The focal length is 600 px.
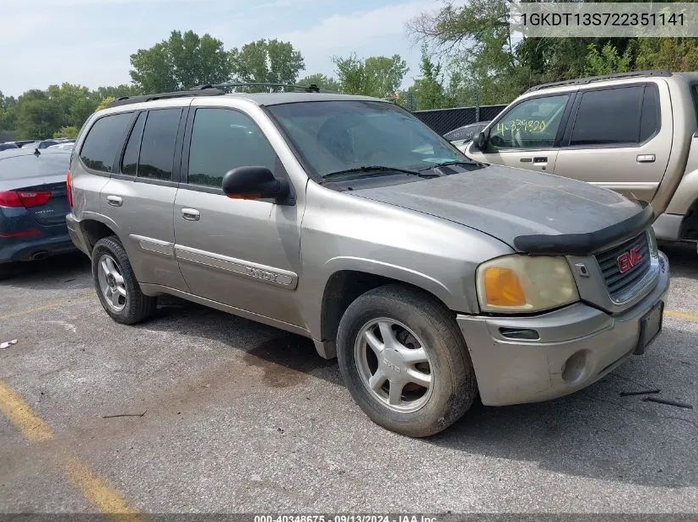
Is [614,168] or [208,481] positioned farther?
[614,168]

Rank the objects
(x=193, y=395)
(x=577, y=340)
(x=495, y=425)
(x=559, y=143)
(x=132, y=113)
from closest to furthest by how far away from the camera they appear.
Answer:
(x=577, y=340)
(x=495, y=425)
(x=193, y=395)
(x=132, y=113)
(x=559, y=143)

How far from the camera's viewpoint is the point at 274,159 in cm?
359

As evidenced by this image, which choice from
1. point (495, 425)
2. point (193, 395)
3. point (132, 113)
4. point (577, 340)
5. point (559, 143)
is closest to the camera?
point (577, 340)

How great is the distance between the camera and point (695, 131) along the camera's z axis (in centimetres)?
522

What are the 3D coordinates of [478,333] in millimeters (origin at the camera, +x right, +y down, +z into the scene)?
(581, 326, 2692)

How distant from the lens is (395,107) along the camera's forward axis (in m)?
4.57

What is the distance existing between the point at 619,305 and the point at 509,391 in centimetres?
66

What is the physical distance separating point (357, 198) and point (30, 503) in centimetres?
217

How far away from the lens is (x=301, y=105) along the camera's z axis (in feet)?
13.0

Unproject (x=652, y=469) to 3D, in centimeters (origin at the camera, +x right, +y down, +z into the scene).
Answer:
(137, 94, 271)

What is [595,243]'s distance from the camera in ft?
8.92

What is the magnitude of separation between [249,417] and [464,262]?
5.31 ft

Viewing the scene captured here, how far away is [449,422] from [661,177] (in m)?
3.64

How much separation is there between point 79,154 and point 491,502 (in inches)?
185

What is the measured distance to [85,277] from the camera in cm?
738

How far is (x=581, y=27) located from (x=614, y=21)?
1.08 metres

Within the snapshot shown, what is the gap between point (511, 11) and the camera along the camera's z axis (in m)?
23.5

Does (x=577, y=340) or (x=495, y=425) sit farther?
(x=495, y=425)

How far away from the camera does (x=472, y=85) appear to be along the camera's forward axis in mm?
25094

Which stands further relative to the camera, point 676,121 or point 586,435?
point 676,121

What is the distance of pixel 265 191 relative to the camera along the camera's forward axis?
336 centimetres

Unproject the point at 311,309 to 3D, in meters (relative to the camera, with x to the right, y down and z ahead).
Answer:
(-0.22, 0.28, 3.44)
